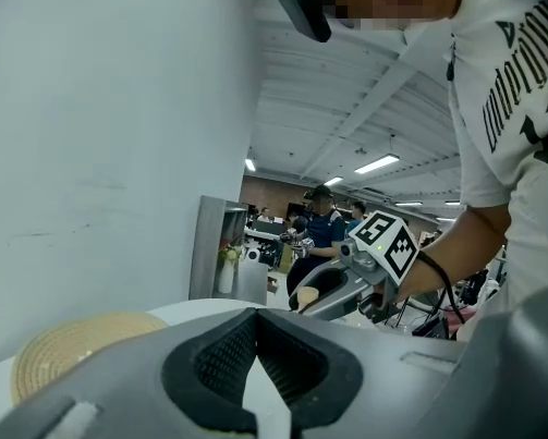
I want the one farther from the camera, point (397, 305) or point (163, 278). Answer: point (163, 278)
Quick one: point (296, 159) nearer the lens than point (151, 232)? Answer: no
Report the depth value at point (138, 244). Answer: 390mm
